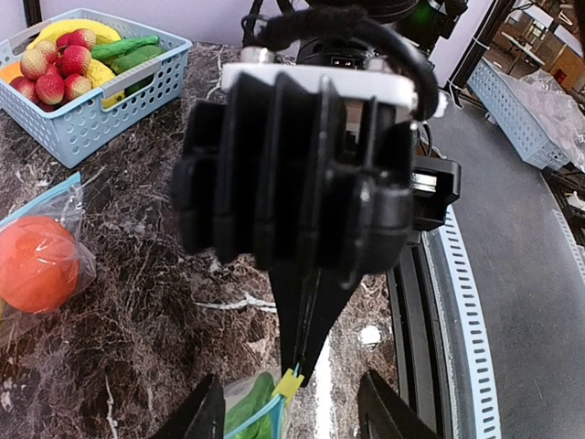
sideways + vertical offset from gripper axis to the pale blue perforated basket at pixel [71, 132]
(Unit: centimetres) Move the gripper 21.8 cm to the left and 6.4 cm up.
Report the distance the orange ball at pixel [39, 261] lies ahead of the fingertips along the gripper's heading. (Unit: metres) Roughly 0.076 m.
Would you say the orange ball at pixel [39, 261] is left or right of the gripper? It's left for the orange ball at pixel [39, 261].
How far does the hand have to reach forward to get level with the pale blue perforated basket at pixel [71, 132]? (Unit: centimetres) Around 20.7 cm forward.
